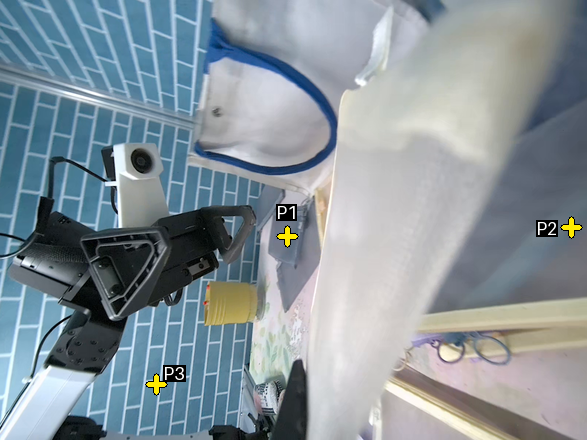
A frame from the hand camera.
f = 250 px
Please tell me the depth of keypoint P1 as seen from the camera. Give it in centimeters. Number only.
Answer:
59.9
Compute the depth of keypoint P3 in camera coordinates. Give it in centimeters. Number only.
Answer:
73.7
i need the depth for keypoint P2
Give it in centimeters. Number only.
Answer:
16.1
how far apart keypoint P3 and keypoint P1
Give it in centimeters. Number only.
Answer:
59.4
